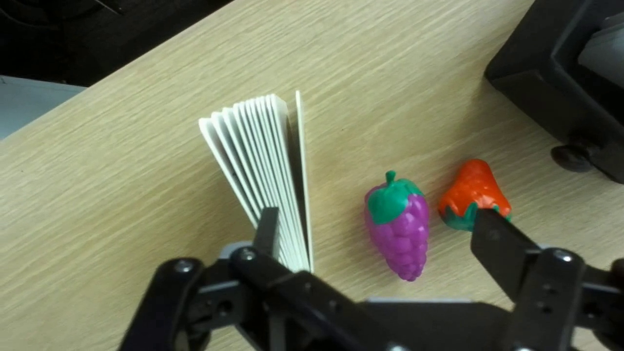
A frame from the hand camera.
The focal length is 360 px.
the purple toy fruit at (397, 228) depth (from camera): 0.228 m.
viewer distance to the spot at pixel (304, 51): 0.252 m.
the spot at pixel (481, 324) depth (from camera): 0.088 m.
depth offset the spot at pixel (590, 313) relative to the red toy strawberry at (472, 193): -0.120 m.
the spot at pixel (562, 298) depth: 0.088 m.
